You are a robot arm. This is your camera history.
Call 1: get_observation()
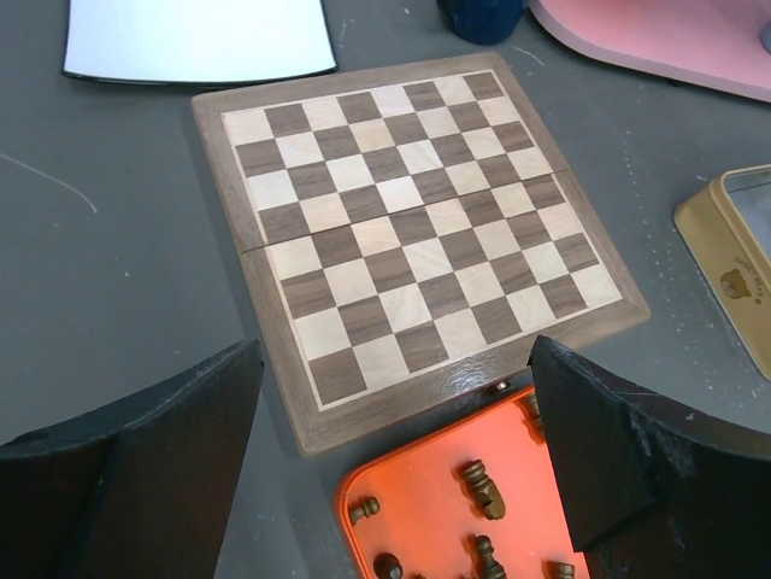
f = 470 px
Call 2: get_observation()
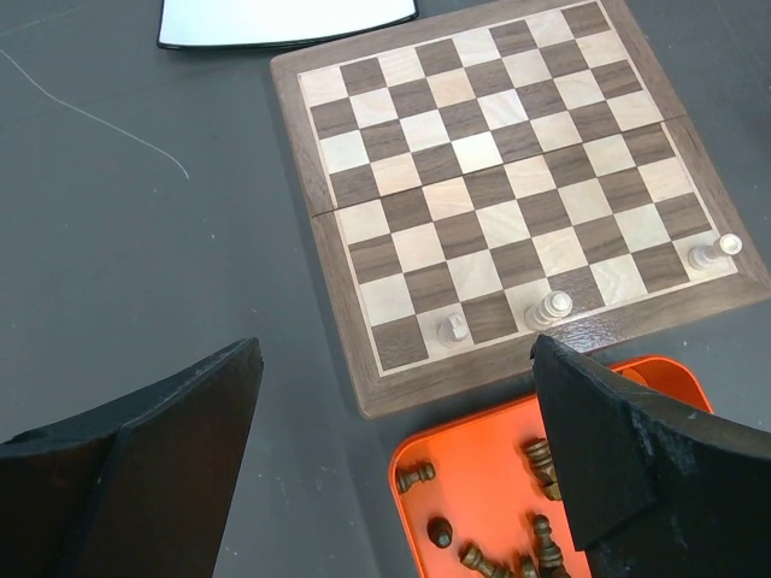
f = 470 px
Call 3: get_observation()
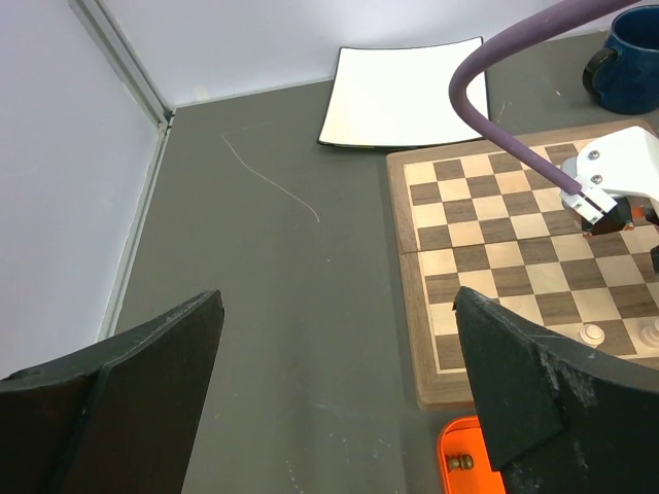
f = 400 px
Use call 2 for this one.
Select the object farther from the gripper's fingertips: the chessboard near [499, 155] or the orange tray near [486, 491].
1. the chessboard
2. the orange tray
1
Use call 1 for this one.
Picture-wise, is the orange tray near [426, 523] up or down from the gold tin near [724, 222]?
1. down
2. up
1
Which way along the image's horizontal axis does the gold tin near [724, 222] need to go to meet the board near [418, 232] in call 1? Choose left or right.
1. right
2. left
2
